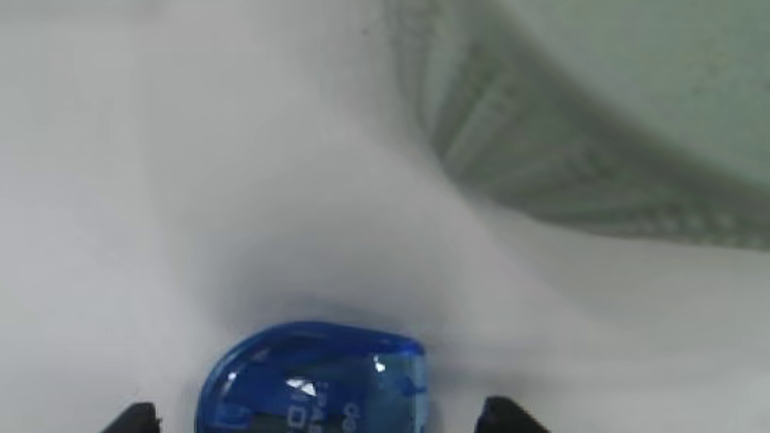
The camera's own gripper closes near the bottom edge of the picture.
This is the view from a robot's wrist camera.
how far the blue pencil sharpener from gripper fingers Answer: 2 mm.
